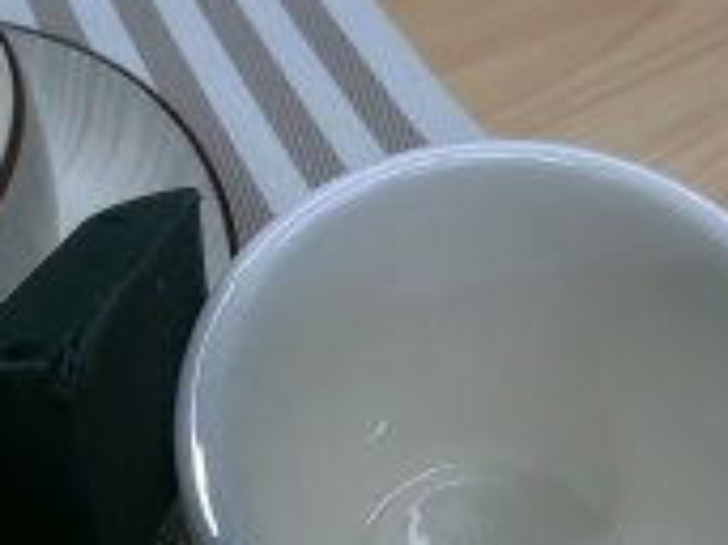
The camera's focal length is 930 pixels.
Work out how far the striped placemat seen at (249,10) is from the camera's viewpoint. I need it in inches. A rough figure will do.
Relative to the camera, the striped placemat seen at (249,10) sits at a depth of 11 inches.
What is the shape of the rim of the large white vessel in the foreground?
Round
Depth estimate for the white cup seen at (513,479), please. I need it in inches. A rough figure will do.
The estimated depth of the white cup seen at (513,479) from the camera is 5 inches.
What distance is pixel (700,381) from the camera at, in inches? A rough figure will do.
The distance from the camera to pixel (700,381) is 4 inches.
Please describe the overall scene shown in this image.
A large, glossy white vessel, seen from above and apparently empty, dominates the foreground. To its left are a dark green, angular object and pale dishware with a dark rim. A striped mat in white and greyish brown lies on a light wooden surface behind them.
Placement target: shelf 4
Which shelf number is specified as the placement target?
The specified placement target is shelf 4.
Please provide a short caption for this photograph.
Tableware on a tabletop
